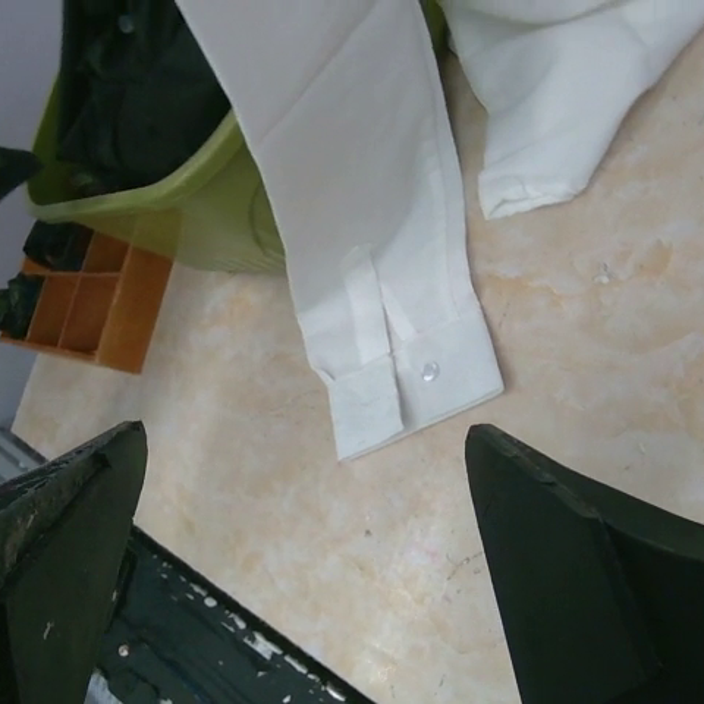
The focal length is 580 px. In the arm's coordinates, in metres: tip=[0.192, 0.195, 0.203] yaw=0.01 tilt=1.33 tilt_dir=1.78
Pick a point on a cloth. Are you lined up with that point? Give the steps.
Cloth: at (332, 84)
Where the gripper would land if lowered vertically: (555, 510)
Error right in the image ≈ -0.033 m
Error up in the image ≈ 0.192 m
Image right, in the arm's axes = (cos(yaw), sin(yaw)) = (cos(0.01), sin(0.01)) = (1.000, 0.010)
Image up, in the arm's axes = (-sin(yaw), cos(yaw)) = (-0.010, 1.000)
Move = error right * image right + error up * image up = -0.033 * (1.000, 0.010) + 0.192 * (-0.010, 1.000) = (-0.035, 0.192) m
New position = tip + move = (0.192, 0.195) + (-0.035, 0.192) = (0.157, 0.387) m
Distance to move = sqrt((-0.035)^2 + 0.192^2) = 0.195 m
Lined up (within 0.02 m)? 0.195 >= 0.02, so no
